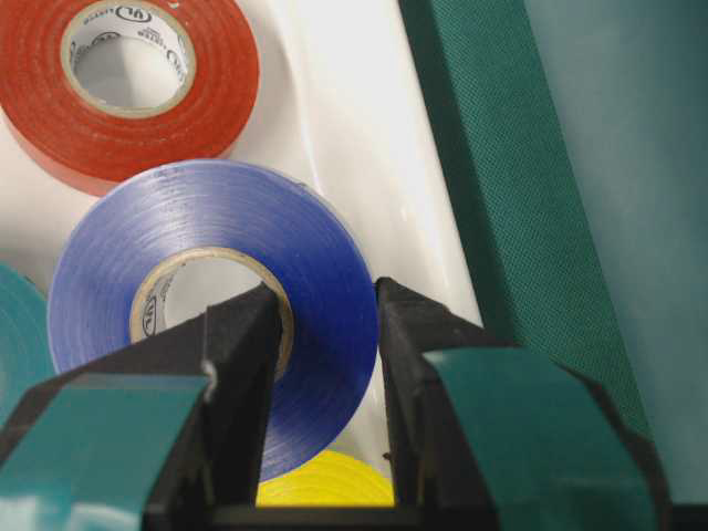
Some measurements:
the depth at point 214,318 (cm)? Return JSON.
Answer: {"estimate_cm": 12.1}
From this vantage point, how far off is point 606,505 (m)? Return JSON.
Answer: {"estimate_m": 0.077}
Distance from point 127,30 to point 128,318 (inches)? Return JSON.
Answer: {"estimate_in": 4.6}
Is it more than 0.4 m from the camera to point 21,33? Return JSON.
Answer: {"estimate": false}
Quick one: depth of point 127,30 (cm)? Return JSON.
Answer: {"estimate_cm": 21.6}
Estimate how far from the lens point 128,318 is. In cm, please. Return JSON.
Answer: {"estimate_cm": 13.5}
